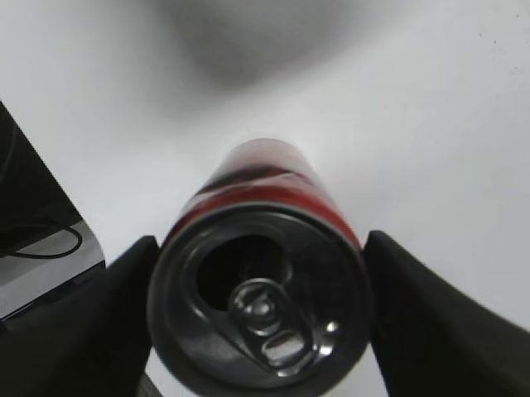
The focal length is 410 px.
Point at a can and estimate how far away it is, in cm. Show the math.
Position in the image: (260, 299)
Edges: (156, 267), (364, 267)
Size in the image = 364 - 156 = 208 px
Real size ≈ 4.9 cm
Distance from the camera = focal length × real size / size in the image = 410 × 4.9 / 208 = 9.7 cm
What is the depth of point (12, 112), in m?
0.229
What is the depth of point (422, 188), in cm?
23.3
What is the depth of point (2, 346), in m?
0.069
